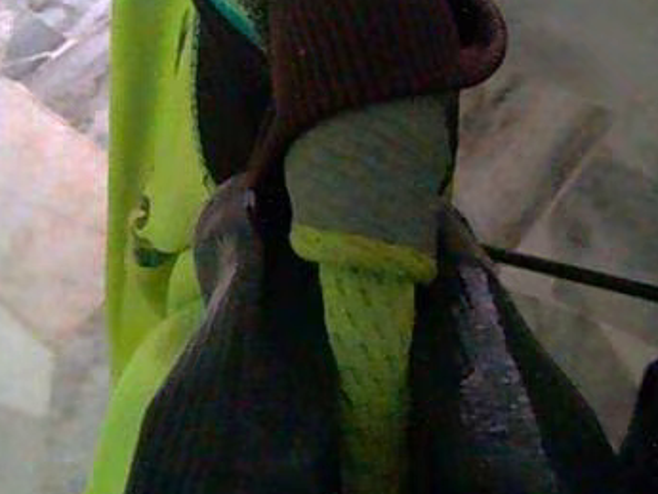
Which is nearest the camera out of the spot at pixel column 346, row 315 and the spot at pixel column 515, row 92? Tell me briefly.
The nearer one is the spot at pixel column 346, row 315.
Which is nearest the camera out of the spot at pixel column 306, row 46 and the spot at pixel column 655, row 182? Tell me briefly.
The nearer one is the spot at pixel column 306, row 46.
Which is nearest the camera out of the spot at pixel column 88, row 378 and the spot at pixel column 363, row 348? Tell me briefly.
The nearer one is the spot at pixel column 363, row 348.
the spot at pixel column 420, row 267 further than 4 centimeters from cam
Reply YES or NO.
YES
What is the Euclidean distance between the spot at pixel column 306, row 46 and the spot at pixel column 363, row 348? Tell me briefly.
About 2.6 centimeters, straight-line.
